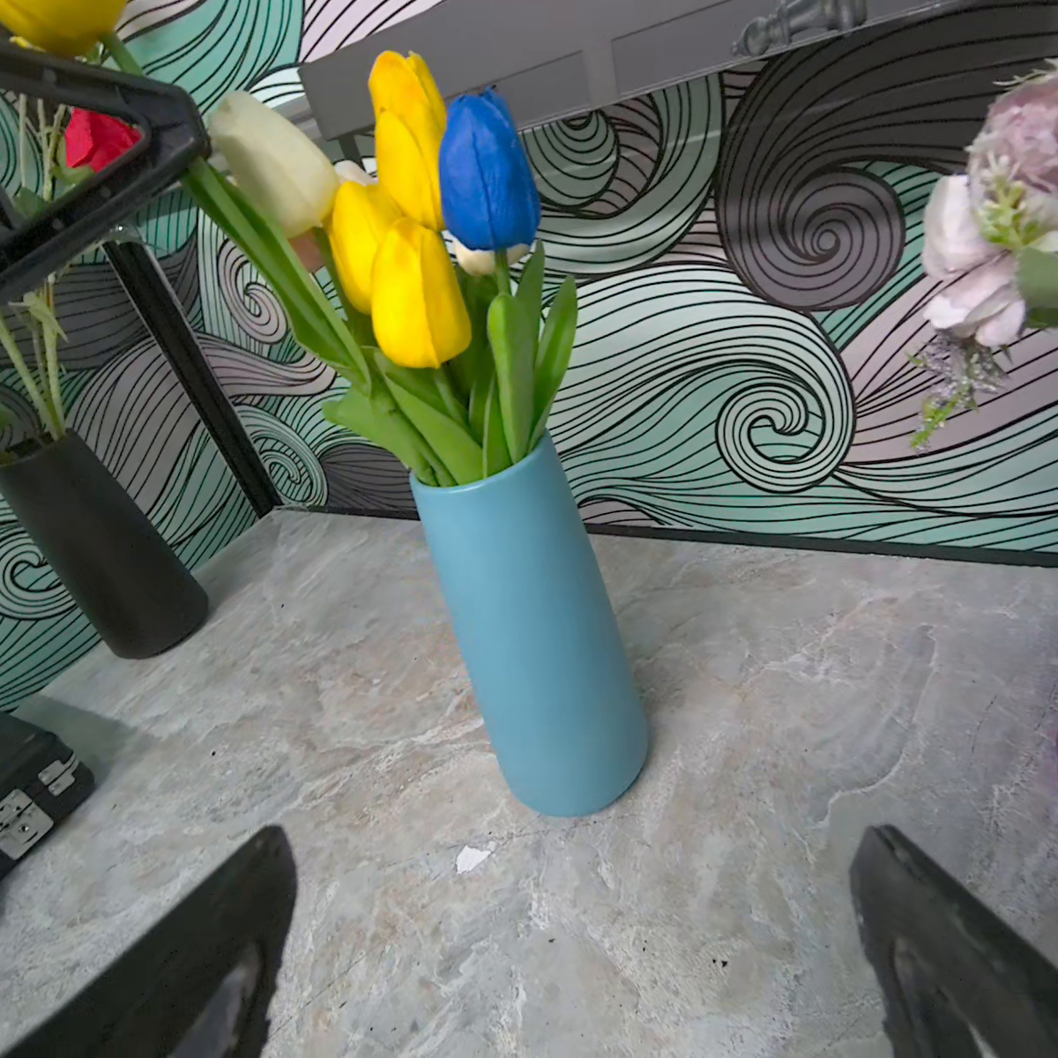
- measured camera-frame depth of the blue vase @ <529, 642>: 29 cm.
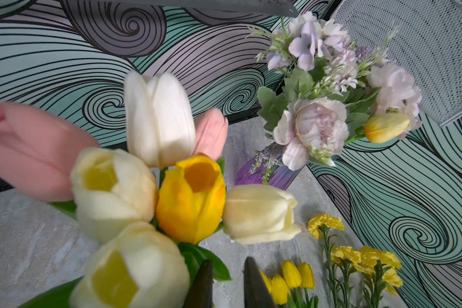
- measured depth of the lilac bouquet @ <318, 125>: 17 cm.
